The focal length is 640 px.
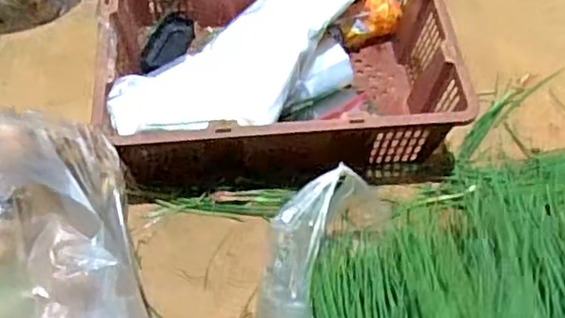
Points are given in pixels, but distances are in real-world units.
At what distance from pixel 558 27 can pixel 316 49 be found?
0.445 m

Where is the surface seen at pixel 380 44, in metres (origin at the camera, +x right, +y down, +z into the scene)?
(0.154, -0.180, 0.995)

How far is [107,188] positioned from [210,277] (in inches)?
12.31

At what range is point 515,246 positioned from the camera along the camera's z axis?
0.642 meters

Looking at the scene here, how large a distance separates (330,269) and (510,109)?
0.412 m

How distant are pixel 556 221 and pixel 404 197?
0.252 metres

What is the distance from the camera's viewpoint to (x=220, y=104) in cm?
79.9

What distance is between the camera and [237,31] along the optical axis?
3.006 feet

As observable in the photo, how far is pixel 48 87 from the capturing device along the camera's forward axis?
0.931m

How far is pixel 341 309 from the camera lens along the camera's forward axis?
67.4cm

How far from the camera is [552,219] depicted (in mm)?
638

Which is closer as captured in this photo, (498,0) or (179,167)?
(179,167)

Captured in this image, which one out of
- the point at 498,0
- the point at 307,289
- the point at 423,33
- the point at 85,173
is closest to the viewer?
the point at 85,173

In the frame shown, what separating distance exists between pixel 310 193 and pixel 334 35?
1.148ft

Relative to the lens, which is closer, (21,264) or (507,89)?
(21,264)

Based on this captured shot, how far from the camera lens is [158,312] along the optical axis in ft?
2.508

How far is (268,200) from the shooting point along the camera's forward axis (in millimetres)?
831

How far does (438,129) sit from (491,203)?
164mm

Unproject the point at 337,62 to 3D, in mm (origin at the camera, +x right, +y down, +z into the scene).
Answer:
(79, -139, 914)

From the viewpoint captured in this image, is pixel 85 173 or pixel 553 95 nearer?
pixel 85 173

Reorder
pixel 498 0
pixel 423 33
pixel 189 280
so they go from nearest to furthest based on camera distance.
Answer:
pixel 189 280, pixel 423 33, pixel 498 0

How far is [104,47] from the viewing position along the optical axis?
794 millimetres

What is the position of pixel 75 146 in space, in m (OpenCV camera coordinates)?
(-0.148, -0.009, 0.452)
